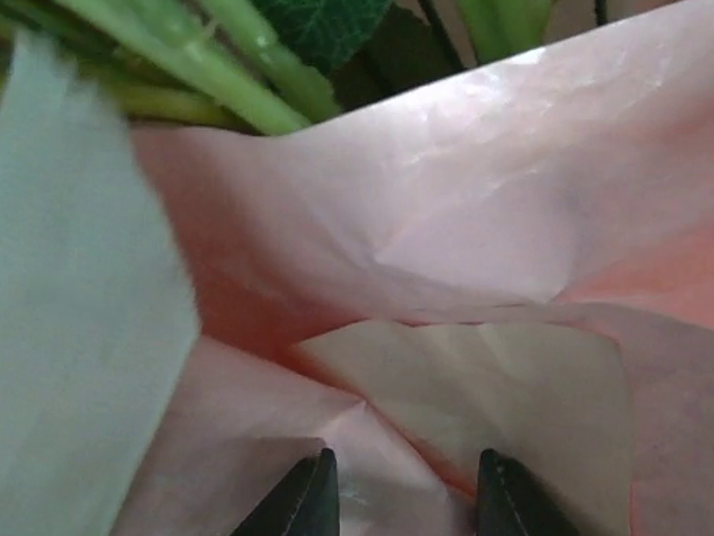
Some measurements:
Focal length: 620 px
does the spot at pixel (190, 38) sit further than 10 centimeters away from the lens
no
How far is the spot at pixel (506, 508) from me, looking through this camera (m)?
0.072 meters
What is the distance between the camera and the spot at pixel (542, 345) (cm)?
9.3 centimeters
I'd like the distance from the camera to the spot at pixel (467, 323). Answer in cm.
9.7 centimeters
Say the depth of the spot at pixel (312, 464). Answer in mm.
86 millimeters
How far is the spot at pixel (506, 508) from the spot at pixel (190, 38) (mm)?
70 millimeters
